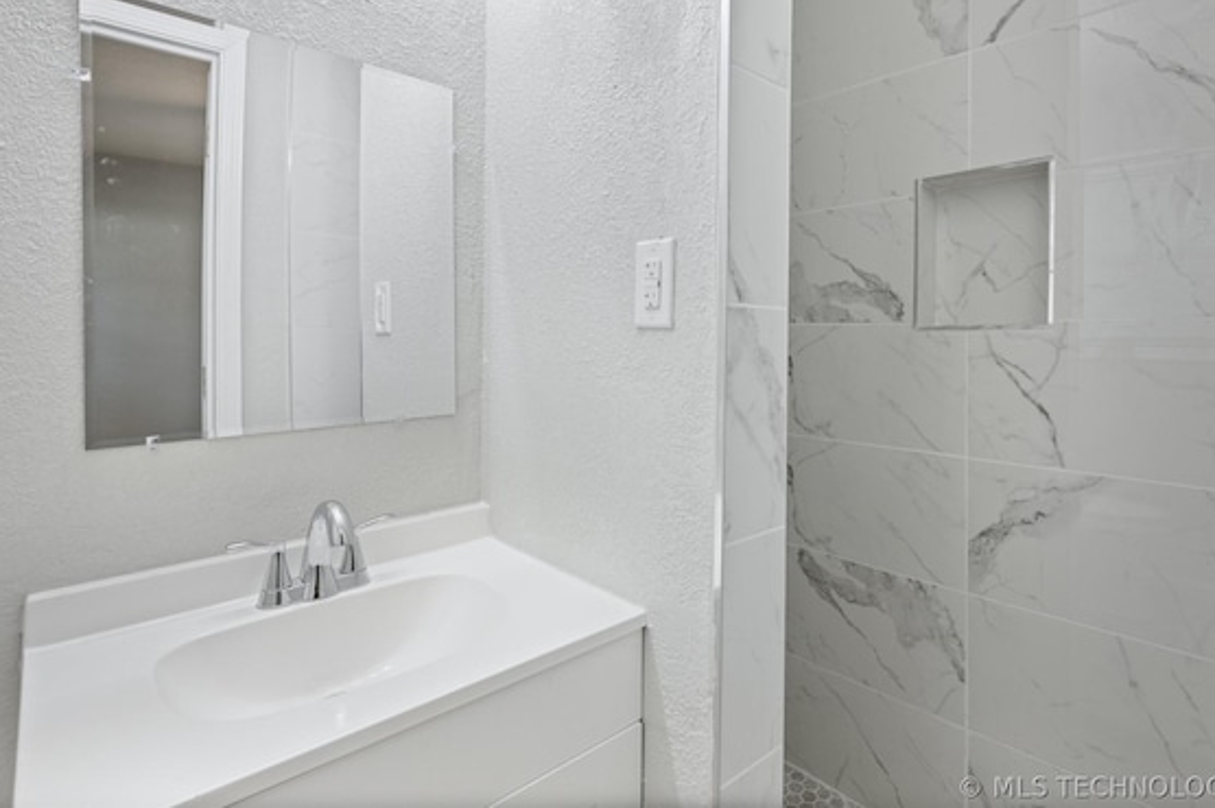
(1) How much farther into the scene does the point at (1063,662) lie than the white basin bowl at (324,645) (metres)? Round it. Return JSON.
Solution: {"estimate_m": 0.28}
(2) Tell me the distance from the viewpoint to the mirror at (256,232). (Unit: metres) Round it. Return JSON.
Solution: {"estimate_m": 1.01}
(3) How far is the point at (693,389) from where the picture was taken (metres)? Round it. Return JSON.
Solution: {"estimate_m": 0.89}
(4) Depth to the point at (984,5), please. (Unit: metres) Round it. Return JSON.
Solution: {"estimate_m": 1.29}
(5) How far is the point at (932,202) from me, looking through this camera (metres)? Round it. Return JSON.
Solution: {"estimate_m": 1.40}
